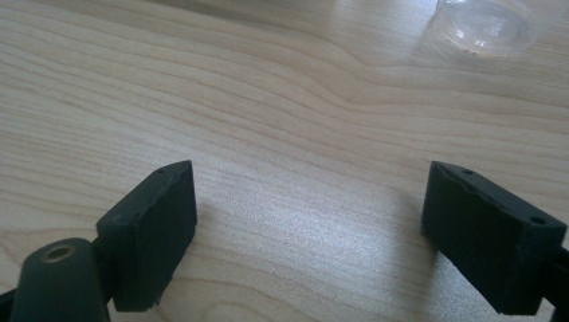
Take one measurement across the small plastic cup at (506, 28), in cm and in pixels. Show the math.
Real size: about 5.6 cm
Opposite edges: (436, 28), (545, 28)
Apparent size = 545 - 436 = 109 px
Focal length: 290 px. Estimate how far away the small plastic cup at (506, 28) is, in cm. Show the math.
Depth = focal length * real size / apparent size = 290 * 5.6 / 109 = 14.9 cm
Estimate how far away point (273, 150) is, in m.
0.117
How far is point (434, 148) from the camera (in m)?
0.117
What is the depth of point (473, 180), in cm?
7.4
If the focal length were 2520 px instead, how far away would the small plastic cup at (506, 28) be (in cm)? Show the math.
Depth = focal length * real size / apparent size = 2520 * 5.6 / 109 = 129.5 cm
